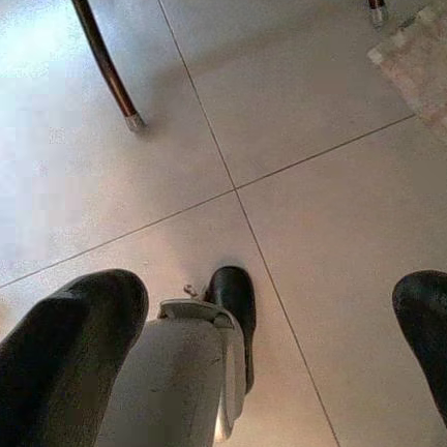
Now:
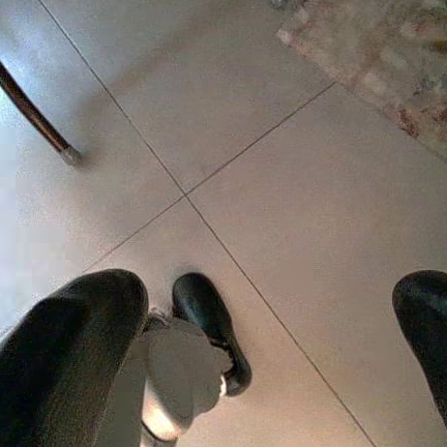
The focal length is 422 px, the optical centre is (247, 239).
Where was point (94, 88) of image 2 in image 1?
[174, 62]
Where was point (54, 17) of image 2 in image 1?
out of view
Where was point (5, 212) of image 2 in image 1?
[59, 161]
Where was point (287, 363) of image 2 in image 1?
[290, 382]
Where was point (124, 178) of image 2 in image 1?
[180, 157]
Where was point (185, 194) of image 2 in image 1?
[235, 188]
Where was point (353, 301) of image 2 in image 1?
[373, 339]
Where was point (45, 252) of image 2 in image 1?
[86, 209]
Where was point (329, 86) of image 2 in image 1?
[407, 117]
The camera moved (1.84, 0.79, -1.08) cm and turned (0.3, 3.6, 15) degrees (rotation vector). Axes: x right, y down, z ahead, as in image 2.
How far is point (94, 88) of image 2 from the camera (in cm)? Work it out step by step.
In image 1: (174, 62)
Lens distortion: small
With the camera's turn undone = (174, 62) rotated by (-0.3, -3.6, -15) degrees = (103, 90)
Shift in x = 103 - 94 = 9 px, too small to triangulate
Depth ≈ 66.2 cm
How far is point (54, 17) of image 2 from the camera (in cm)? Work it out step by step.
In image 1: out of view, so can't triangulate
Depth ≈ 66.6 cm
